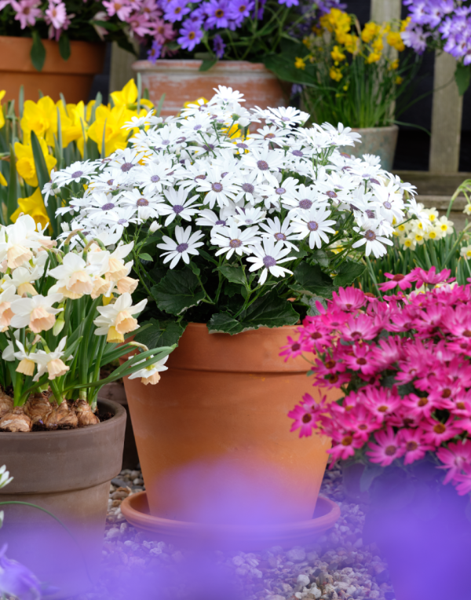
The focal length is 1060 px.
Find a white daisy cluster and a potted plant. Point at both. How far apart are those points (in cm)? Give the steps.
White daisy cluster: pixel (236, 186), depth ≈ 107.1 cm
Potted plant: pixel (231, 284), depth ≈ 109.9 cm
Offset across the image ≈ 9.9 cm
Depth offset = 109.9 - 107.1 = 2.8 cm
Straight-line distance = √(offset across the image² + depth offset²) = √(9.9² + 2.8²) = 10.3 cm
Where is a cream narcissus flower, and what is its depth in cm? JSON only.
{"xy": [118, 318], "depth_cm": 95.0}
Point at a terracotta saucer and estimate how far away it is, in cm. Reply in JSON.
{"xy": [231, 532], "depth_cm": 110.8}
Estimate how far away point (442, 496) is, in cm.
88.0
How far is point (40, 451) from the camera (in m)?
0.970
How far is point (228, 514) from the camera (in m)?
1.125
